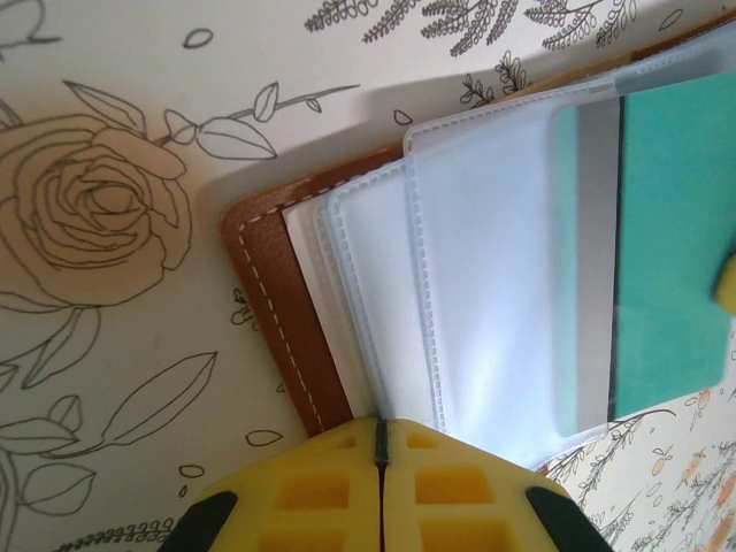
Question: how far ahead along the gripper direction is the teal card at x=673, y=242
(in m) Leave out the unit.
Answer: 0.033

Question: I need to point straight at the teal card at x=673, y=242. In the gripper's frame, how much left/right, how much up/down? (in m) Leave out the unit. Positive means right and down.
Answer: [0.072, -0.032]

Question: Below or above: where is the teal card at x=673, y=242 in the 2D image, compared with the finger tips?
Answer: above

